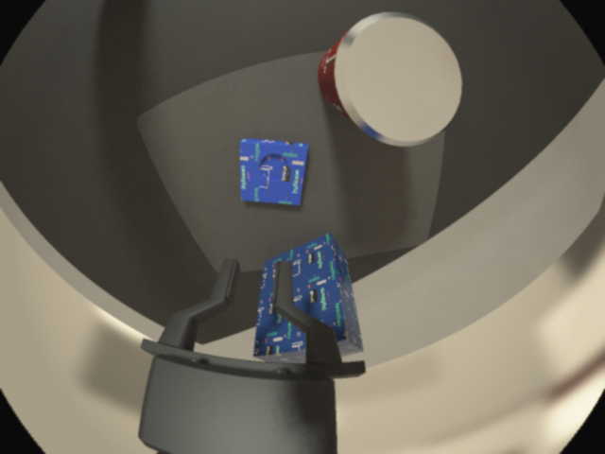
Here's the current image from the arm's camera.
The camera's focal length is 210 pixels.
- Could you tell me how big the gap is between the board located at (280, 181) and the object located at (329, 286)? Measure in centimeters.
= 6.2
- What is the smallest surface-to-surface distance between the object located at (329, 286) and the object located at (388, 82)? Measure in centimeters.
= 15.1
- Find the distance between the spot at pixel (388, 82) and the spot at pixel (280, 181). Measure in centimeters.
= 15.7
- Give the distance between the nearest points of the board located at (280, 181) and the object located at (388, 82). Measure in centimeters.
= 4.7
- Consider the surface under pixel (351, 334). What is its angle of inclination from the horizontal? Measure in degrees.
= 90
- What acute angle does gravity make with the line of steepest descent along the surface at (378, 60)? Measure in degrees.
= 90
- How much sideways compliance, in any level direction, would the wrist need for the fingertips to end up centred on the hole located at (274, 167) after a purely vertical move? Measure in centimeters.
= 0.7
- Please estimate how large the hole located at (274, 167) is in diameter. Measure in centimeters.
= 3.1
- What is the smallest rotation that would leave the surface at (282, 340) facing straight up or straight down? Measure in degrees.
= 90
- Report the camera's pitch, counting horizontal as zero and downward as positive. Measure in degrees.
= 51
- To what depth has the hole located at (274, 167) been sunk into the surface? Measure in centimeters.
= 0.4
